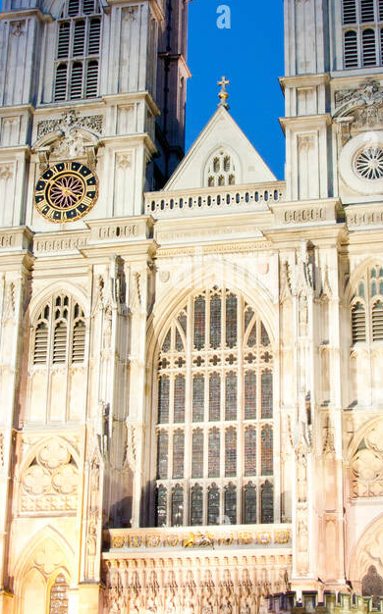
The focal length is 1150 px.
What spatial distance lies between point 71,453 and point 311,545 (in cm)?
979

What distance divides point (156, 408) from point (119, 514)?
4177mm

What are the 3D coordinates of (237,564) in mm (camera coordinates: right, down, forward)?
(1447, 8161, 36360)

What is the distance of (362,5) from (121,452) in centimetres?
1958

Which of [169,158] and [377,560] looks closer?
[377,560]

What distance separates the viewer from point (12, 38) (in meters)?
47.3

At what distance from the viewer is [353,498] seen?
3755cm

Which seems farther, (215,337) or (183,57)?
(183,57)

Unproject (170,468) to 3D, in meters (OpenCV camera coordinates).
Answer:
(-0.74, 5.65, 40.26)

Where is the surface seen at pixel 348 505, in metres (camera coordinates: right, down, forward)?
(5.10, 6.48, 37.33)

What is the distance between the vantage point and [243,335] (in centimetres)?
4086

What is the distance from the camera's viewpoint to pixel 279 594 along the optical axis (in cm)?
2967

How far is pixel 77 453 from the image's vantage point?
4052cm

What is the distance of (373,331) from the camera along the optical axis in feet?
130

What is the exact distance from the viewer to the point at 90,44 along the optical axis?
47.0 meters

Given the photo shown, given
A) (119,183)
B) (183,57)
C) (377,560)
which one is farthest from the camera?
(183,57)

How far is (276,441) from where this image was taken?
126 feet

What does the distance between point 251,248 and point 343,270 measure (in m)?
3.41

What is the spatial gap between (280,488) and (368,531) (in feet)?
10.5

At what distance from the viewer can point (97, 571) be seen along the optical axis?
36955 mm

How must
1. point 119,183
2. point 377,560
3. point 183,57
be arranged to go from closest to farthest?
point 377,560, point 119,183, point 183,57

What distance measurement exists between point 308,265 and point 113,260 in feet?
24.0
